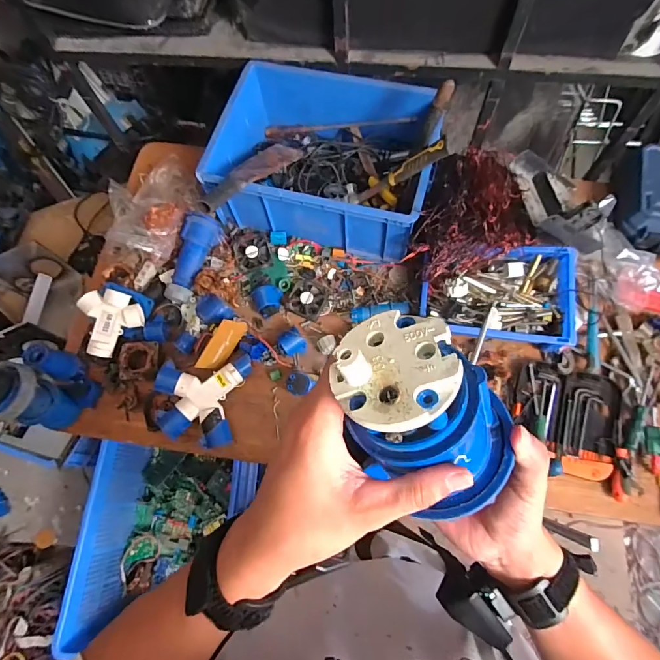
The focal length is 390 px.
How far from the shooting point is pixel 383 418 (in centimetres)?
18.0

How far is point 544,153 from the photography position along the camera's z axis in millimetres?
1362

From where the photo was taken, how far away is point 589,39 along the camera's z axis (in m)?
0.902

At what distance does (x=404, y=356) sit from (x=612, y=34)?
1119 mm

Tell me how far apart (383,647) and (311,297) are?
0.702 m

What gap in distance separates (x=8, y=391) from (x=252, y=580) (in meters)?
0.770

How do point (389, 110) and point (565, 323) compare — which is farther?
point (389, 110)

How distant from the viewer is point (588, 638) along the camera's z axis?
11.23 inches

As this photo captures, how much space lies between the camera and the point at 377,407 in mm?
185

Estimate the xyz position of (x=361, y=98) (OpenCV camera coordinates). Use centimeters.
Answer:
(7.9, -56.2, 99.0)

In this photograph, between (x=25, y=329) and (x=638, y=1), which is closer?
(x=638, y=1)

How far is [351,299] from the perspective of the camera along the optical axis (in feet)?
3.084

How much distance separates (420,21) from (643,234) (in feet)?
2.435

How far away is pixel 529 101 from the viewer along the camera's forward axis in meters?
1.245

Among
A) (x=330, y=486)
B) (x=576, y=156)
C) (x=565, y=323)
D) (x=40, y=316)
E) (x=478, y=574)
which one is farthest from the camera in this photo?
(x=576, y=156)

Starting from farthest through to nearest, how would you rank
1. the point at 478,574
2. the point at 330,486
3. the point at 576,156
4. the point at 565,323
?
the point at 576,156 → the point at 565,323 → the point at 478,574 → the point at 330,486

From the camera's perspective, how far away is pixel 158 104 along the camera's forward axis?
182.9 cm

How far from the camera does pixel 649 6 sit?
81.9cm

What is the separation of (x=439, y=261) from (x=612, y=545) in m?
1.382

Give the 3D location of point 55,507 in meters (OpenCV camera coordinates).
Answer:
(-1.052, 0.683, 1.514)

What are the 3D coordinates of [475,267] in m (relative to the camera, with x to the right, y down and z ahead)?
(0.322, -0.136, 0.865)

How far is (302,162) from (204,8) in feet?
1.407

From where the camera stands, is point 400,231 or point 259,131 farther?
point 259,131
